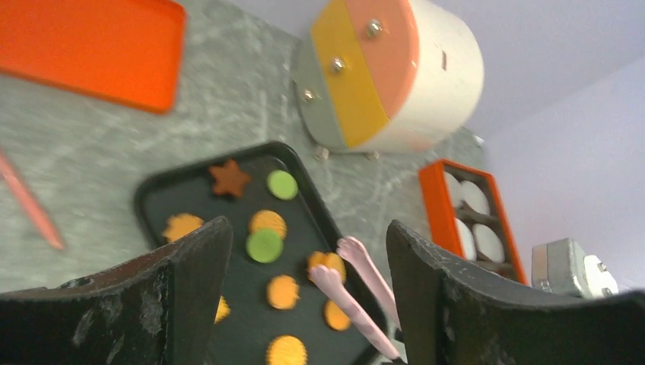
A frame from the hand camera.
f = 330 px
Keeping the camera still, which direction would the baking tray @ (176, 192) have to move to be centred left-to-right in the image? Answer left or right.
Right
quick one: in the image, would the green round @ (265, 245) go down or up to get to the star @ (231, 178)?
Up
What displacement of the baking tray @ (176, 192), in camera-frame left/right, up/down and forward/back, would make it coincide with the green round @ (265, 245)?
107 mm right, 69 mm down, 21 mm forward
In this image, should the gripper shift left or right to widen the gap between itself and the star?
Right
Moving 460 mm along the pointing direction, do the gripper's fingertips overshoot the star? (Y/N)
Y
